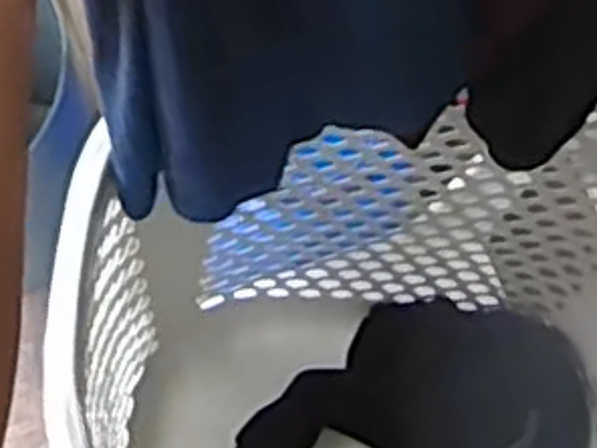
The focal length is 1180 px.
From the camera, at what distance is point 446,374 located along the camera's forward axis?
1.00 m

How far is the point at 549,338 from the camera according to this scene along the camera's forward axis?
98.9 cm

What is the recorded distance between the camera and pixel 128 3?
0.50 metres

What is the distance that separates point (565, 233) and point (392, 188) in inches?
5.49

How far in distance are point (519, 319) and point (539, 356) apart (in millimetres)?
35

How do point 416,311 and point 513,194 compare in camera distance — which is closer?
point 513,194

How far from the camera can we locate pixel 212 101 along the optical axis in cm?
56.8

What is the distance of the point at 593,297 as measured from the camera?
92.2cm

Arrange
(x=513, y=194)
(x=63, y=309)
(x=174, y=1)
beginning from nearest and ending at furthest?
(x=174, y=1) → (x=63, y=309) → (x=513, y=194)

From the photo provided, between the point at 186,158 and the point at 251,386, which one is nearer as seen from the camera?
the point at 186,158

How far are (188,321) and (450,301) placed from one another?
8.69 inches

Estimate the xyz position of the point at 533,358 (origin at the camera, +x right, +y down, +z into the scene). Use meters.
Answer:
(0.199, 0.114, 0.996)

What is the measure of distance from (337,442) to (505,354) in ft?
0.53

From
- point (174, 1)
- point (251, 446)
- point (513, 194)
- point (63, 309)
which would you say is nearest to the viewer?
point (174, 1)

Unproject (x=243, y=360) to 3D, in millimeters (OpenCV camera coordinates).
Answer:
(-46, 114, 986)

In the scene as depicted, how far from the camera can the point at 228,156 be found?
61.4 centimetres

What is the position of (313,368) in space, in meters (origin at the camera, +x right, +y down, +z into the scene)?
(0.013, 0.122, 0.995)

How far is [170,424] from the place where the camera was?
3.115 feet

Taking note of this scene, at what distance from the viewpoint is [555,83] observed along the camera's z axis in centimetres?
66.0

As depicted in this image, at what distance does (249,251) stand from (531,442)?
0.30 m

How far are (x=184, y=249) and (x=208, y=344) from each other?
81 millimetres

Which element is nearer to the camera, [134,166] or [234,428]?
[134,166]

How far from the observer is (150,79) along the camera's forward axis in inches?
21.17
